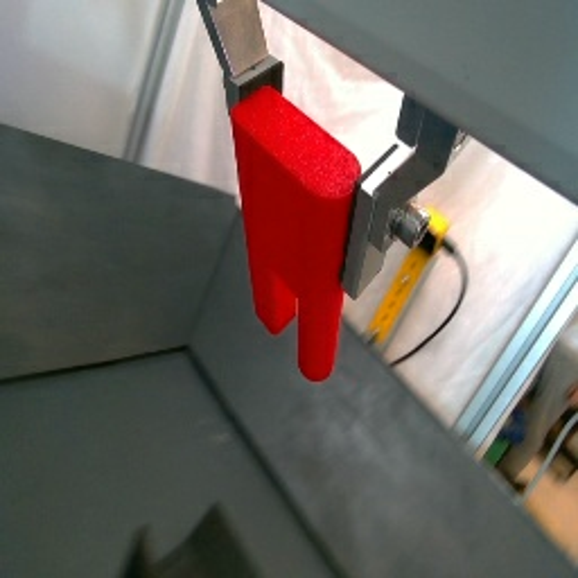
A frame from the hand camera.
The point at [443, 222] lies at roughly 51.0 centimeters from the camera.
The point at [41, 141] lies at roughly 40.9 centimeters from the camera.
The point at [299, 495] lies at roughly 45.6 centimeters from the camera.
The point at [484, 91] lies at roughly 6.6 centimeters from the camera.
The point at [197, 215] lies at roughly 59.6 centimeters from the camera.
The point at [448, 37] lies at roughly 6.7 centimeters from the camera.
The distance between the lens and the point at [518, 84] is 6.1 centimeters.
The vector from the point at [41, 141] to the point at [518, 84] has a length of 48.5 centimeters.
